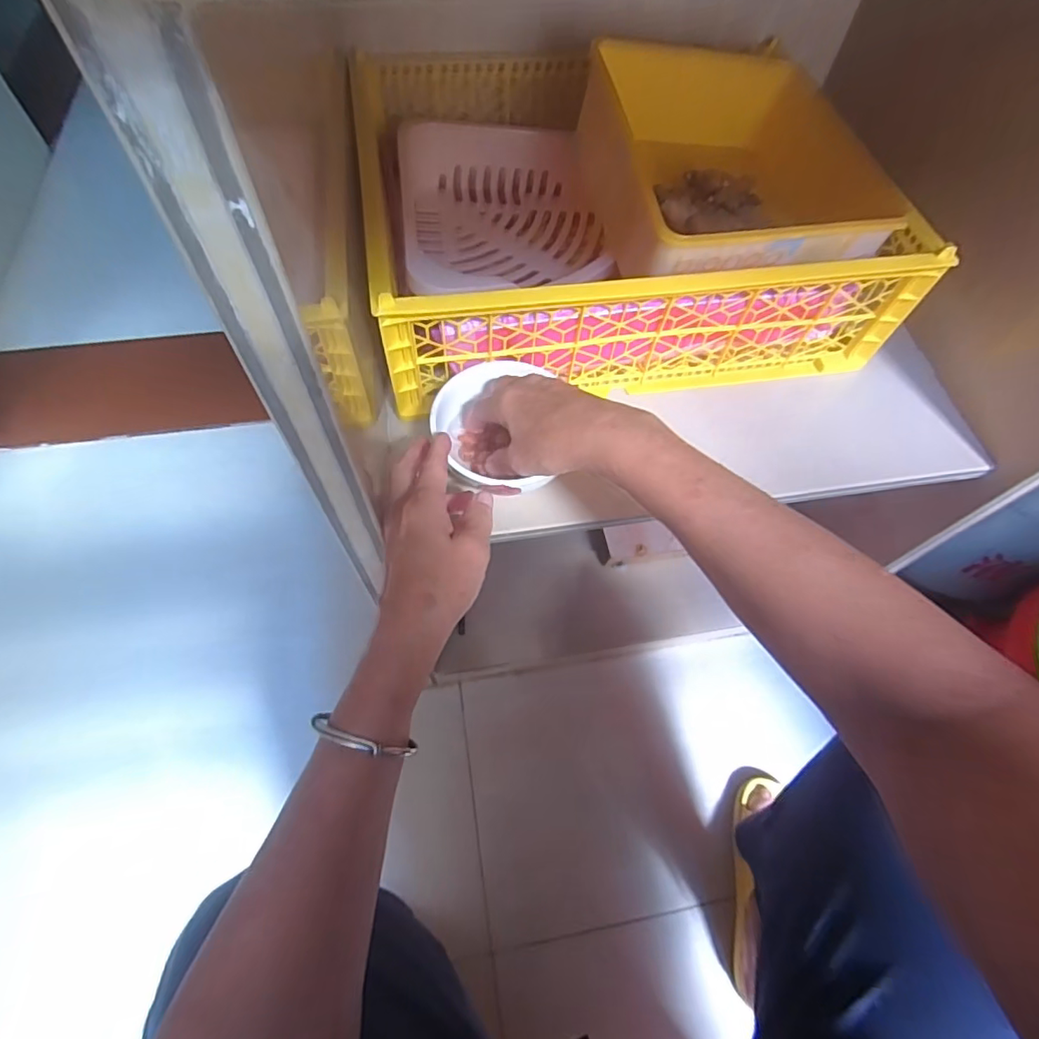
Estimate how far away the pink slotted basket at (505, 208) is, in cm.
52.2
